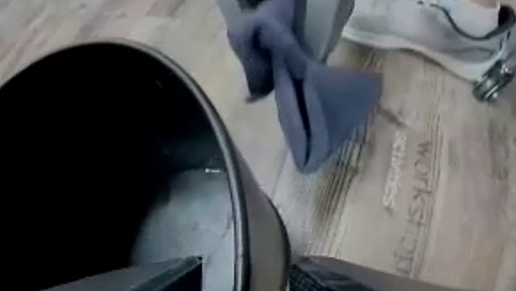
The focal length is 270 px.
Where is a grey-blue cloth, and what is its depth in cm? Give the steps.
Position in the image: (323, 102)
Edge pixels: (241, 20), (351, 136)
Span in the image = √((351 − 241)² + (136 − 20)²) = 160 px
Physical span ≈ 9.4 cm
Depth = focal length × physical span ÷ span in the image = 270 × 9.4 ÷ 160 = 15.9 cm
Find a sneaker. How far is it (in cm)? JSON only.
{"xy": [403, 16], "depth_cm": 34.7}
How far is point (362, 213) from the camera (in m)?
0.304
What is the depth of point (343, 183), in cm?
32.5
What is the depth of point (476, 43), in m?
0.294
